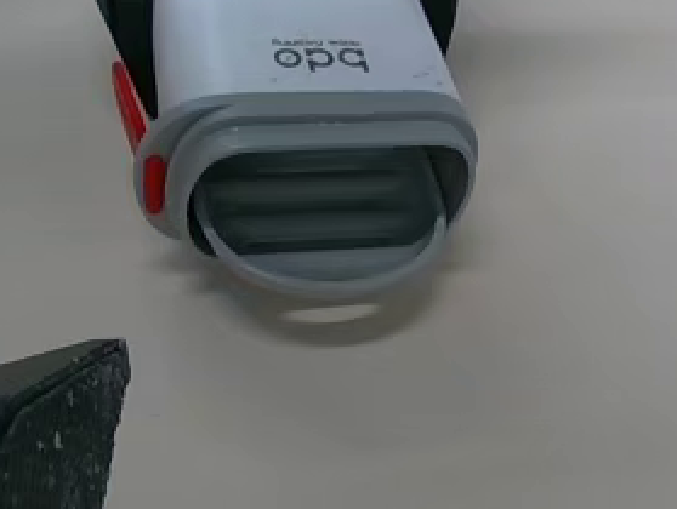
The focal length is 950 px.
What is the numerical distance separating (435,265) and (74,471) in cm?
14.9

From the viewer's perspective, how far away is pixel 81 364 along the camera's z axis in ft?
0.296

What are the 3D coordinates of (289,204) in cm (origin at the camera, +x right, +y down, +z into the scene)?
(-1.0, -1.1, 20.7)

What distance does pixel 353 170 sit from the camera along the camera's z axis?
0.689 feet

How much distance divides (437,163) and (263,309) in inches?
1.99

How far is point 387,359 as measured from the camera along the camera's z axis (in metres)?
0.206

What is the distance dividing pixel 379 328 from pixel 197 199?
0.161 ft

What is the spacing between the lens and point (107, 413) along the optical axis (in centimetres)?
9.6

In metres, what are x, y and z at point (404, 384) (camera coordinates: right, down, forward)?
(0.014, 0.028, 0.202)

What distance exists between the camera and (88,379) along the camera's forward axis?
0.090 metres

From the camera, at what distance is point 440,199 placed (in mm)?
211

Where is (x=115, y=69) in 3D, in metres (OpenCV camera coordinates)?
(-0.057, -0.048, 0.248)

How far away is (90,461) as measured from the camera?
0.297 feet

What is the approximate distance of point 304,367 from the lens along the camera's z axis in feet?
0.666

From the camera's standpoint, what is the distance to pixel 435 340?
211 mm
